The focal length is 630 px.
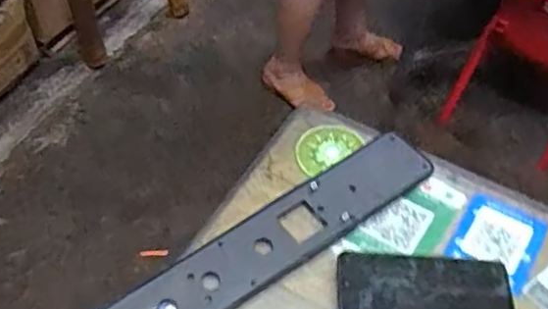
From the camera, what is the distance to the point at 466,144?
1.978 meters

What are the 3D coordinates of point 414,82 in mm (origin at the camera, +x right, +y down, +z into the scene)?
(448, -228, 2123)

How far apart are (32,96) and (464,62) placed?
140.5 centimetres

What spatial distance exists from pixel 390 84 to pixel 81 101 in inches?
40.08

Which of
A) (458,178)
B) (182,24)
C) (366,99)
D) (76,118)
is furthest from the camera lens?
(182,24)

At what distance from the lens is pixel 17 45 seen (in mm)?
1908

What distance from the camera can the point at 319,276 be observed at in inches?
24.82

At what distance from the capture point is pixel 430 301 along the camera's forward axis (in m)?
0.611

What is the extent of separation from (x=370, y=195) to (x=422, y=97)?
58.62 inches

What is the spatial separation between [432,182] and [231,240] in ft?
0.784

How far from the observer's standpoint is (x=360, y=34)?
82.88 inches

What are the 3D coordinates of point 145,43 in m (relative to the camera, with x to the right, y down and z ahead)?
(-0.462, -0.399, 2.247)

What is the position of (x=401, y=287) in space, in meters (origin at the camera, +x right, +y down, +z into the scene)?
(0.122, 0.129, 0.616)

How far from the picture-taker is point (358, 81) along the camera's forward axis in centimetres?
216.4

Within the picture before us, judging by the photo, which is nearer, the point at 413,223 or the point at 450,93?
the point at 413,223

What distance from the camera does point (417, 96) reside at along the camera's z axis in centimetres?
213.4

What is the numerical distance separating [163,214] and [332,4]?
784 millimetres

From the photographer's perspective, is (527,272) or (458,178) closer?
(527,272)

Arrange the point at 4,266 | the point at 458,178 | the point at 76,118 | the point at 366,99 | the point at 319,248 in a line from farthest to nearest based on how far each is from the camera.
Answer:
the point at 366,99 > the point at 76,118 > the point at 4,266 > the point at 458,178 > the point at 319,248

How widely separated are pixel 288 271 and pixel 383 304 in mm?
99

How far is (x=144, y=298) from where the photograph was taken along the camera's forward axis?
60.2 centimetres

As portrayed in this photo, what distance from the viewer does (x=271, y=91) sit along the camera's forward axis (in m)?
1.970

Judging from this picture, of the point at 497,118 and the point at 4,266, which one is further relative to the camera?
the point at 497,118
